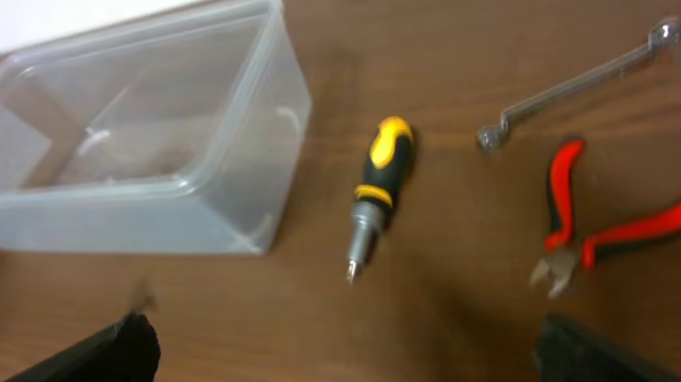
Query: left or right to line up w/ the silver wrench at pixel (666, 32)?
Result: right
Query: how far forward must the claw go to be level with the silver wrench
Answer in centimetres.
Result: 24.2
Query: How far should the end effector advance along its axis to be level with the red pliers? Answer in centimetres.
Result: 11.0
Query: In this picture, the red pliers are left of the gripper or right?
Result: right
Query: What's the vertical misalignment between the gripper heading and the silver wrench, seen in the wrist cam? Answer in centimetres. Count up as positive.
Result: +6.5
